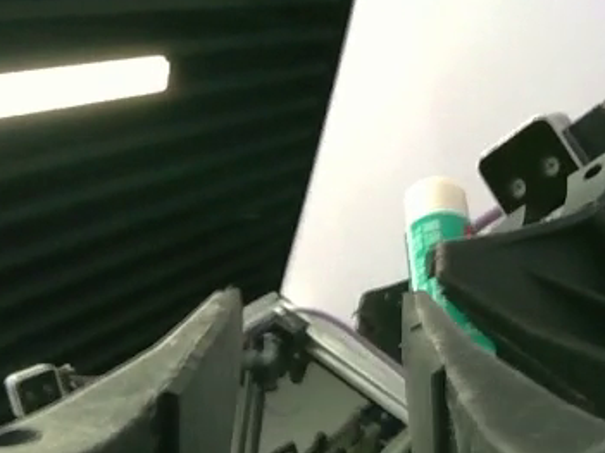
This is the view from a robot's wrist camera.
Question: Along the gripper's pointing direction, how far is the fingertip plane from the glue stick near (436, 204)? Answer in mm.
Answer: 41 millimeters.

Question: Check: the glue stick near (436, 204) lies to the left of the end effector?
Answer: No.

